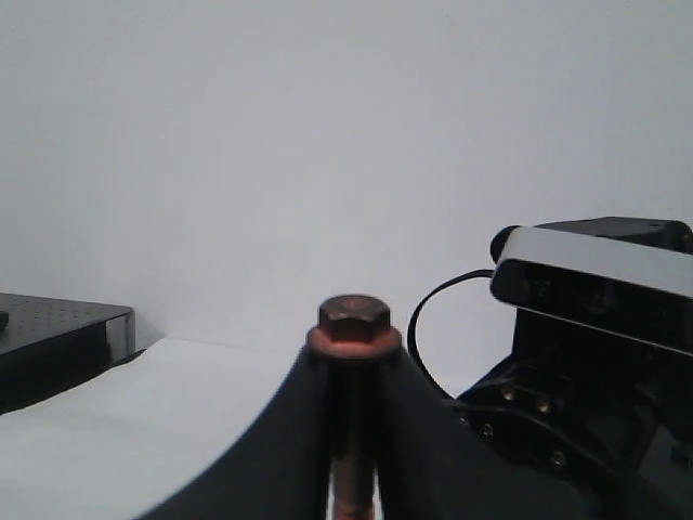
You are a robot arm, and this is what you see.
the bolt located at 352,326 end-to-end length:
0.015 meters
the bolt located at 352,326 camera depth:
0.106 meters
